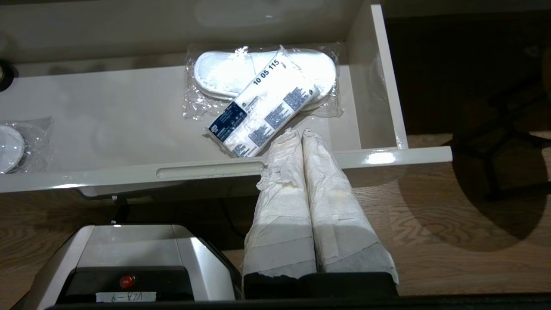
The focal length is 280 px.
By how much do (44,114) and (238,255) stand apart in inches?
23.84

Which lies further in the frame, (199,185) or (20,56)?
(20,56)

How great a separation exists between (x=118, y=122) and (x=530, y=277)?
1.237 meters

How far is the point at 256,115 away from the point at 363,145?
0.206 m

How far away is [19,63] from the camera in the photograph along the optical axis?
22.69 inches

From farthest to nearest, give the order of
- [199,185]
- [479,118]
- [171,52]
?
[479,118] > [171,52] > [199,185]

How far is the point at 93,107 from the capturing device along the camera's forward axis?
21.88 inches

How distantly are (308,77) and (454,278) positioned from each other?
2.622ft

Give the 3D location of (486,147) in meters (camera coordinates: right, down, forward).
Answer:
(0.702, -0.033, 0.925)

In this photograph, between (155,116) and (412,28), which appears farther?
(412,28)

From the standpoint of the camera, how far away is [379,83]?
41.9cm

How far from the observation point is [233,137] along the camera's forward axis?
1.641ft

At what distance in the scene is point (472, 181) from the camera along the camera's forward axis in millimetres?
921

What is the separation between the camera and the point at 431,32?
102.8cm

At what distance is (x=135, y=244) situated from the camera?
2.046 ft

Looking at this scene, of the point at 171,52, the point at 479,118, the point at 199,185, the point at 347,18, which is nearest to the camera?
the point at 199,185

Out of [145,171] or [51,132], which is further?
[51,132]

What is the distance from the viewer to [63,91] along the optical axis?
564 mm

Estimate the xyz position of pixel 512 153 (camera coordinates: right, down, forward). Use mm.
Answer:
(819, -15, 958)

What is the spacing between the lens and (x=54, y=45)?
0.526 m

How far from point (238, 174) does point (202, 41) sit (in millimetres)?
358

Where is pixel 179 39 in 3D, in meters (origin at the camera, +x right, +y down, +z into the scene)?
(-0.192, -0.231, 0.539)

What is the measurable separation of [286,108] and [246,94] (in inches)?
2.98
